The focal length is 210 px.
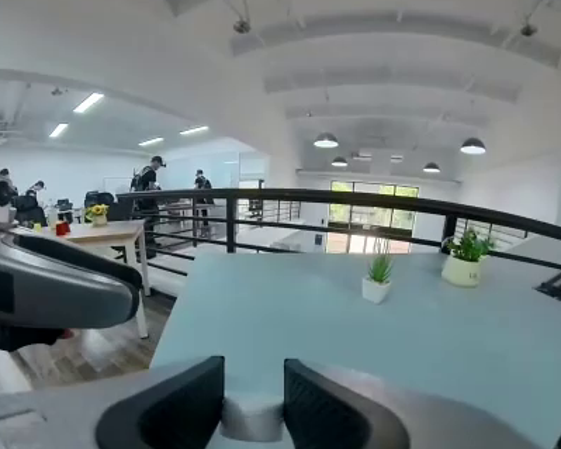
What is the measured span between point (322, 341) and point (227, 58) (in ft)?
14.978

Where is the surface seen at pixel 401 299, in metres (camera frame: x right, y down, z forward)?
(0.286, 0.165, 0.449)

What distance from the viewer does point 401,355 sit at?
264 mm

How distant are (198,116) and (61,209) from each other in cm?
419.0

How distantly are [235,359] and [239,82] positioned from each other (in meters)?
4.780

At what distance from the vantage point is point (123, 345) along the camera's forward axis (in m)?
1.095

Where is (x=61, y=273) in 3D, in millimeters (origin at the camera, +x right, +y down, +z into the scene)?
(-107, 21, 71)

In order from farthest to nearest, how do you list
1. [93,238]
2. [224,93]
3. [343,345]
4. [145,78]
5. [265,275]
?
1. [224,93]
2. [145,78]
3. [93,238]
4. [265,275]
5. [343,345]

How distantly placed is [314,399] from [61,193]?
6.529 metres

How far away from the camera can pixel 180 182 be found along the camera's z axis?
18.144 feet

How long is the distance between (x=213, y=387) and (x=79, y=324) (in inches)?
3.10

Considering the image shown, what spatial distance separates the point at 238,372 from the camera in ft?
0.722

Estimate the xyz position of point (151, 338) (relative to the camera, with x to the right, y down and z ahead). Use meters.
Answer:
(-0.934, 0.812, 1.233)

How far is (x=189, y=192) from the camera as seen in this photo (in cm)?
170.0

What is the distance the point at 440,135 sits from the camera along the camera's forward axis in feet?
16.540

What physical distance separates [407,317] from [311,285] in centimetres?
22.6

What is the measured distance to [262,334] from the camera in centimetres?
30.3

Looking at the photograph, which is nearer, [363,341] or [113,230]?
[363,341]

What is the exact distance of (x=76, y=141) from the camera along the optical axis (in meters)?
3.890

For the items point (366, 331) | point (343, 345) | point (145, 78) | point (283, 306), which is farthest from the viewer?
point (145, 78)

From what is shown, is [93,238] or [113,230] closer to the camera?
[93,238]

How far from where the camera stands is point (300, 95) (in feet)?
15.559
